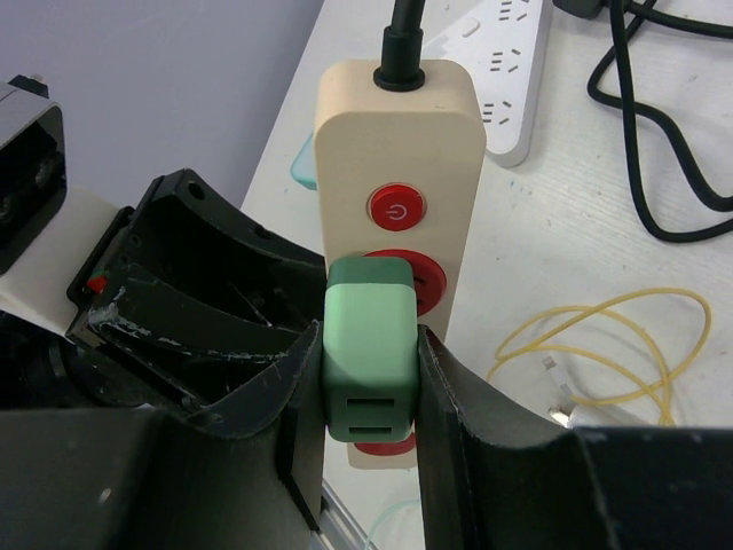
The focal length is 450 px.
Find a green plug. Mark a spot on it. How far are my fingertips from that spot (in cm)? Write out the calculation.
Where the fingertips would meet: at (371, 336), depth: about 14.9 cm
Green plug: at (368, 332), depth: about 12.3 cm
Forward = object depth - fingertip depth = 12.3 - 14.9 = -2.6 cm
Right of the fingertips: about -0.1 cm
Down from the fingertips: about -0.4 cm
Total distance = sqrt(forward^2 + right^2 + down^2) = sqrt((-2.6)^2 + (-0.1)^2 + (-0.4)^2) = 2.6 cm
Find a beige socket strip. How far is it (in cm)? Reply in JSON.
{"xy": [396, 149], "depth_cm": 11.5}
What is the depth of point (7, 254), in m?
0.14
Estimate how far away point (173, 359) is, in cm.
15.1
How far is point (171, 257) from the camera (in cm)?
18.0
